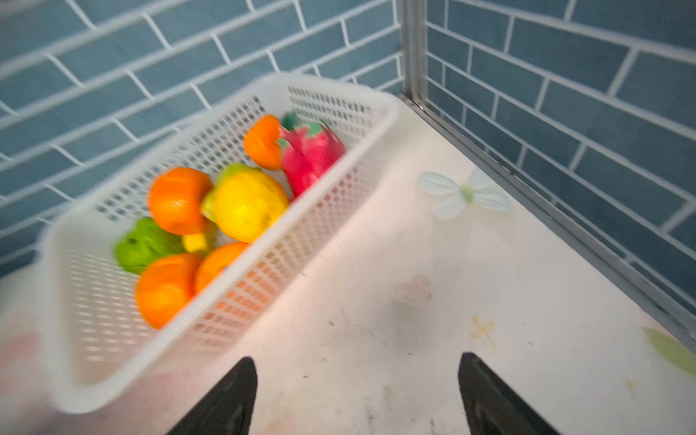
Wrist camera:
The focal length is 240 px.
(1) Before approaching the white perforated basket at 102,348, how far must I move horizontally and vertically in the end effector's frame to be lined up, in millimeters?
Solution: You'd move 196 millimeters left and 79 millimeters down.
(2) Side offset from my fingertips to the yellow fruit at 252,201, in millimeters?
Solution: My estimate is 100 millimeters left.
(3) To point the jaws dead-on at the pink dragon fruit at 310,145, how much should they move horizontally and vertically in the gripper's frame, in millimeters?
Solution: It's 48 millimeters left and 37 millimeters up.
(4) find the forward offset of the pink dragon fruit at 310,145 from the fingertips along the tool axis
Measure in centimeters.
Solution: 22.6 centimeters or so.
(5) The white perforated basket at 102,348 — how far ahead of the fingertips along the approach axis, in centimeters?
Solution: 6.7 centimeters forward.
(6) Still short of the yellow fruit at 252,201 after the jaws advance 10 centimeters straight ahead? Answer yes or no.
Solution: Yes.
